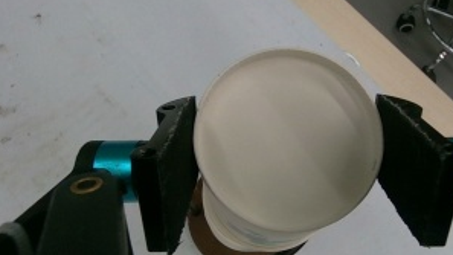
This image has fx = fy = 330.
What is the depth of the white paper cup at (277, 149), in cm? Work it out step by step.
Actual size ≈ 5.4 cm
Endpoints: (198, 163), (380, 133)
Apparent size = √((380 - 198)² + (163 - 133)²) = 184 px
Depth = focal length × actual size / apparent size = 330 × 5.4 / 184 = 9.7 cm
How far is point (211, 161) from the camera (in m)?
0.10
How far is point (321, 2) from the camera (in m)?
0.43
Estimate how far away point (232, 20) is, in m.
0.39
